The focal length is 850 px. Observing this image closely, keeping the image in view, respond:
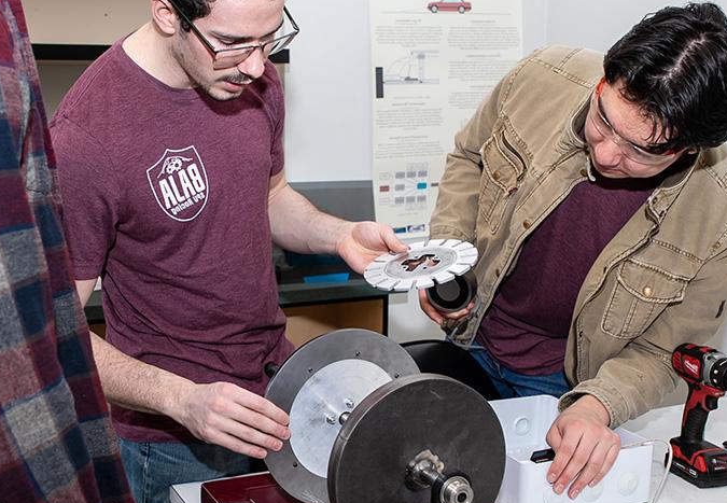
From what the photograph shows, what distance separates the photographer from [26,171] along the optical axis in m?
0.77

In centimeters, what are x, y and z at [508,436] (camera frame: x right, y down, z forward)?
(25, 32, 155)

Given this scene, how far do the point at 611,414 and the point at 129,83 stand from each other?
0.98 m

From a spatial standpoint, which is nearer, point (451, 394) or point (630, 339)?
point (451, 394)

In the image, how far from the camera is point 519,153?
188cm

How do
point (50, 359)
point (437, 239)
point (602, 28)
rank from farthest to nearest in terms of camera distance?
point (602, 28)
point (437, 239)
point (50, 359)

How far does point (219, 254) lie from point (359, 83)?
171cm

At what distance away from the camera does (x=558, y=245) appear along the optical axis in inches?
71.5

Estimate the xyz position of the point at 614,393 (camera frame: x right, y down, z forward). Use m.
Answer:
(0.42, 0.24, 1.52)

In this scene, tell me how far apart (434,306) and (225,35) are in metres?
0.81

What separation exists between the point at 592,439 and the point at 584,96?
790mm

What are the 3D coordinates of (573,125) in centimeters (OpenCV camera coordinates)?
(40, -25, 172)

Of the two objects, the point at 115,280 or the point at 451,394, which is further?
the point at 115,280

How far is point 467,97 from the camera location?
3253 mm

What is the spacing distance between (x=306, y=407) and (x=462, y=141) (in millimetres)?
1010

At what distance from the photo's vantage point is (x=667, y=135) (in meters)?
1.45

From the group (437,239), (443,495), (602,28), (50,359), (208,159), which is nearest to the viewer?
(50,359)

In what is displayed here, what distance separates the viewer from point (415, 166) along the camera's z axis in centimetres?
319

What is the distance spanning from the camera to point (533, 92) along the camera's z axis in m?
1.91

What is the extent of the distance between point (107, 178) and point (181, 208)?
14 cm

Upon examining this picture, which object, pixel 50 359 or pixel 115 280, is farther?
pixel 115 280

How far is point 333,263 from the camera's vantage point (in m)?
2.63

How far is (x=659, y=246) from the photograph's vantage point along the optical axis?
165 centimetres
